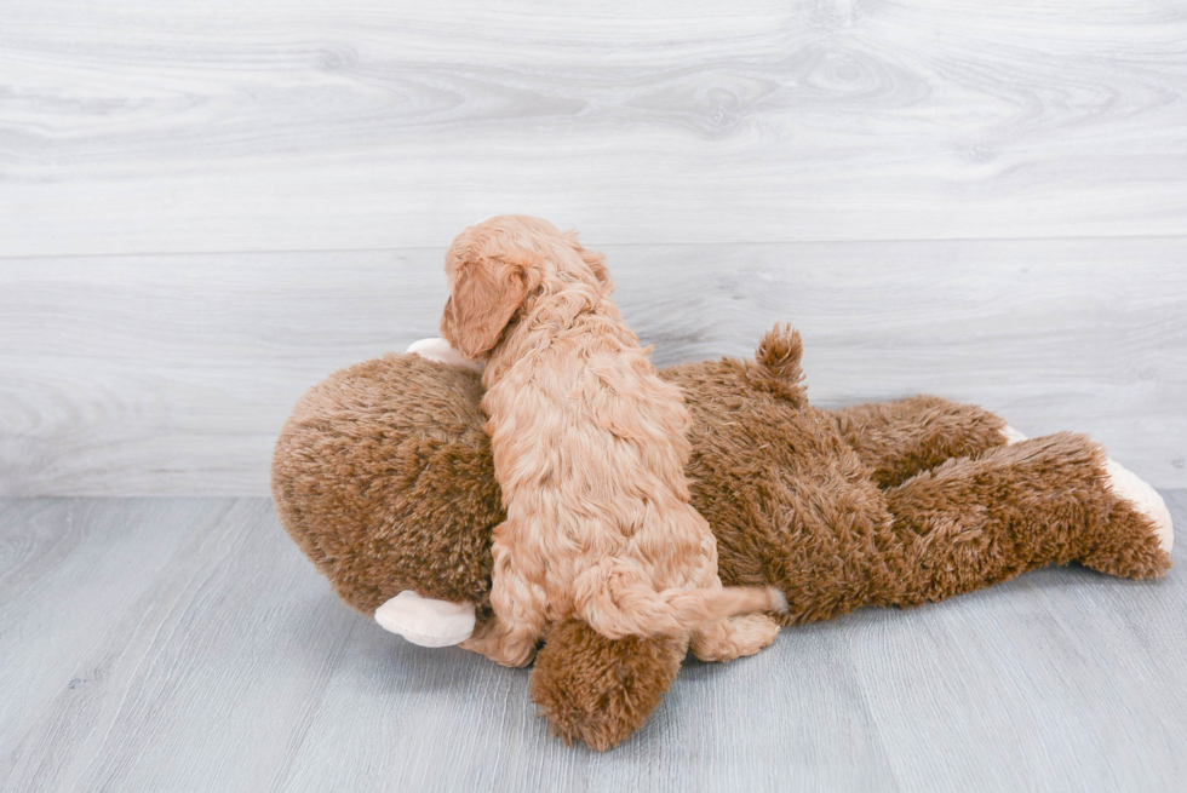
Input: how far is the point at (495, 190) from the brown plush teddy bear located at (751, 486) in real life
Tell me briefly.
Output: Straight line: 0.270 meters.
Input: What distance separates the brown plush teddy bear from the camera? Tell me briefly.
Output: Around 0.638 meters.
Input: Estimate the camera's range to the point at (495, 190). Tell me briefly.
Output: 0.738 meters from the camera.
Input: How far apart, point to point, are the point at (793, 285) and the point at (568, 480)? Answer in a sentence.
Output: It comes to 0.278 meters.
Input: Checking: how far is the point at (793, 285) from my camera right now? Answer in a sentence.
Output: The point at (793, 285) sits about 0.753 meters away.
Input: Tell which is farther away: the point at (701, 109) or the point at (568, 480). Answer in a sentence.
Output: It would be the point at (701, 109).
